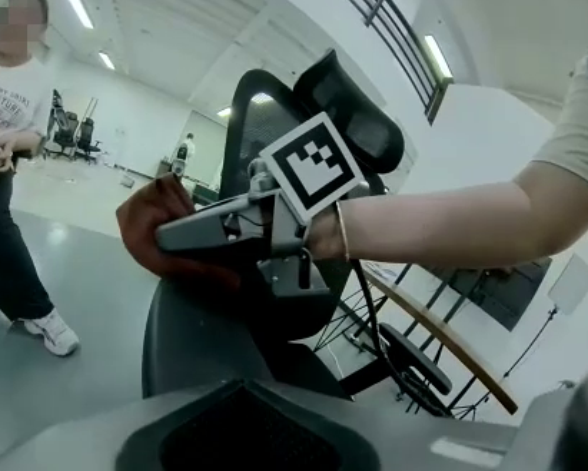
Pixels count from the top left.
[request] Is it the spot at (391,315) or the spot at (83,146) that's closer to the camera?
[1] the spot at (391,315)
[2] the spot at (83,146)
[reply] 1
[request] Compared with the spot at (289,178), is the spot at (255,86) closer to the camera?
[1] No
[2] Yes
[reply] 1
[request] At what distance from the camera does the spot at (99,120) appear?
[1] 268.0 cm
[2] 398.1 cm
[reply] 2
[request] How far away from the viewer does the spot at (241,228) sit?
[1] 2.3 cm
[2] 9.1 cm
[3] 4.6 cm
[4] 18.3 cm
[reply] 4
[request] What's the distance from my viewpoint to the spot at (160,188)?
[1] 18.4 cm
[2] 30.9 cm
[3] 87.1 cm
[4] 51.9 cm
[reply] 1
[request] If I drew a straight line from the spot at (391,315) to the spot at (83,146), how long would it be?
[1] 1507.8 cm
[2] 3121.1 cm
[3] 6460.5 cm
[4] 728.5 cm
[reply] 4
